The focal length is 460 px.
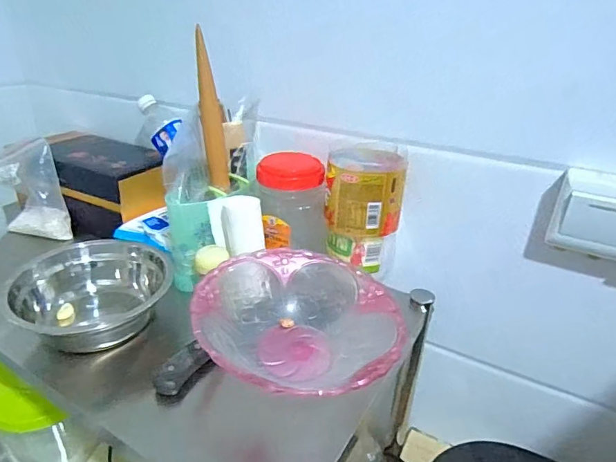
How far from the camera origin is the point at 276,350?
1.725 ft

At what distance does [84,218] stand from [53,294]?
9.90 inches

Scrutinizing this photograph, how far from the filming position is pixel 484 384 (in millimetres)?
733

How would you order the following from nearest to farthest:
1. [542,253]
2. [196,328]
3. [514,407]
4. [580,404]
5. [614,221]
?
[196,328] → [614,221] → [542,253] → [580,404] → [514,407]

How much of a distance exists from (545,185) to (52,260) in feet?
1.941

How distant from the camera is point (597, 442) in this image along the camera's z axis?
65.5cm

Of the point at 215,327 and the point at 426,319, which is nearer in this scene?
the point at 215,327

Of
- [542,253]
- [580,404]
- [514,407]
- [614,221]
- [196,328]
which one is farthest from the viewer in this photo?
[514,407]

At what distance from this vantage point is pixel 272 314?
22.34 inches

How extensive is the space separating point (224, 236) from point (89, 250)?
17.2 cm

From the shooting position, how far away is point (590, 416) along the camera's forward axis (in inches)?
25.19

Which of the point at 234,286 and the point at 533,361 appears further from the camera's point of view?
the point at 533,361

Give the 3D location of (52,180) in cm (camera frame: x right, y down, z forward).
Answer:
(-42.1, -8.4, 71.9)

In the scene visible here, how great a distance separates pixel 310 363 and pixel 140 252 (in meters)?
0.258

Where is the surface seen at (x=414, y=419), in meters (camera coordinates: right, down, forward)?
(0.178, 0.318, 0.789)

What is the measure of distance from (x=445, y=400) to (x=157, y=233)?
0.536 metres

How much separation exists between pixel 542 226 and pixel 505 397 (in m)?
0.300

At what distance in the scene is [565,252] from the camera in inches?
22.01

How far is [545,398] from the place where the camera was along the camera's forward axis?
682mm

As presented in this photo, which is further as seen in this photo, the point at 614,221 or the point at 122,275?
the point at 122,275

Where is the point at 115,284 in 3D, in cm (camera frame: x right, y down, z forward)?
(-25.3, 7.0, 58.3)

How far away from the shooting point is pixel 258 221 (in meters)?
0.586

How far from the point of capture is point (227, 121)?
65.1 centimetres
